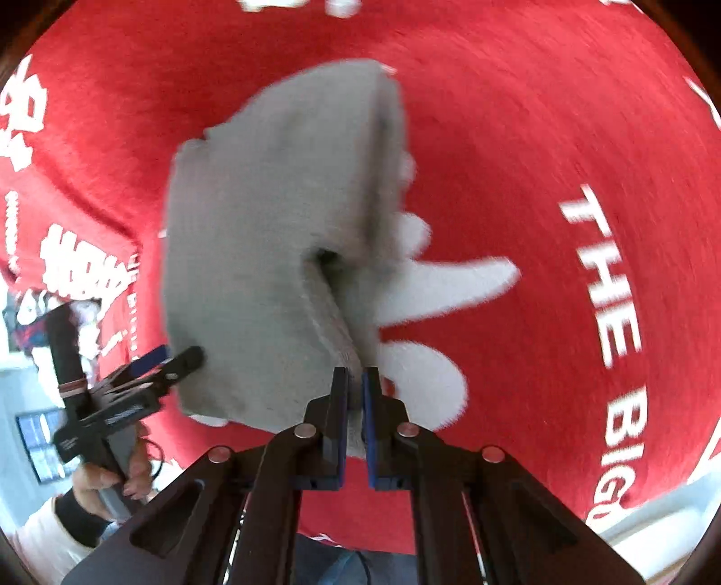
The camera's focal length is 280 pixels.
[request] From the camera's point of view, which is nearer: the spot at (416, 180) or the spot at (331, 509)?
[reply] The spot at (416, 180).
[request] What distance is the spot at (526, 325) from the camera at? Give it in centimetres.
[reply] Roughly 11.9 cm.
[request] depth check: the spot at (230, 181) beyond the spot at (544, 257)? (Y/N)
[reply] Y.
